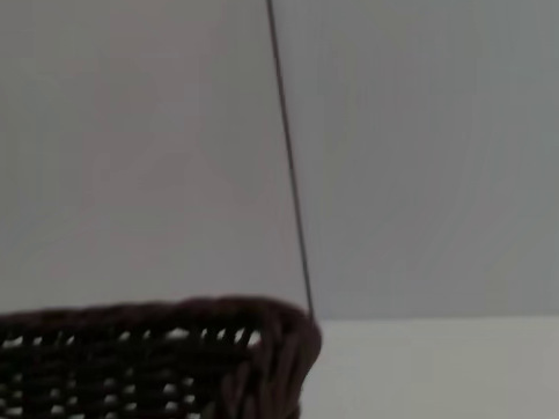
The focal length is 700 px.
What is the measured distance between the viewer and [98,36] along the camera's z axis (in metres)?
0.476

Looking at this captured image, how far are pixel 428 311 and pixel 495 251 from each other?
6.1 centimetres

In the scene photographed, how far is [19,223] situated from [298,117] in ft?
0.764

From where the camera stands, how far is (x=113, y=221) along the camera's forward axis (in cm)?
51.3

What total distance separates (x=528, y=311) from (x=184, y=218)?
0.239 m

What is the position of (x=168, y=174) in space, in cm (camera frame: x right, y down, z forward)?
(-7.9, -2.5, 49.3)

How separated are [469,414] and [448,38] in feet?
0.741

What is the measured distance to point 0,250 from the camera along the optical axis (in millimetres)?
541

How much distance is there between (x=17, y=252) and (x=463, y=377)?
1.104ft

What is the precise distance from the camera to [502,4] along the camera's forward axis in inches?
16.12

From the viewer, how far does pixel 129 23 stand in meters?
0.468

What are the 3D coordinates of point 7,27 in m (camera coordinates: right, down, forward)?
(-0.191, -0.128, 0.490)

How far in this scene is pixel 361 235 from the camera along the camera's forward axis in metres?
0.474

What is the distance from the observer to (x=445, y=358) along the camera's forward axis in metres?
0.436

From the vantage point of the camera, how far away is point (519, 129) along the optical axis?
16.89 inches

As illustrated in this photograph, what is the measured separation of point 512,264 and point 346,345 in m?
0.118

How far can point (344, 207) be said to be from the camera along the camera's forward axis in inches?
18.54

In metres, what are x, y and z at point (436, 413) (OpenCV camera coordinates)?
(0.095, 0.123, 0.432)
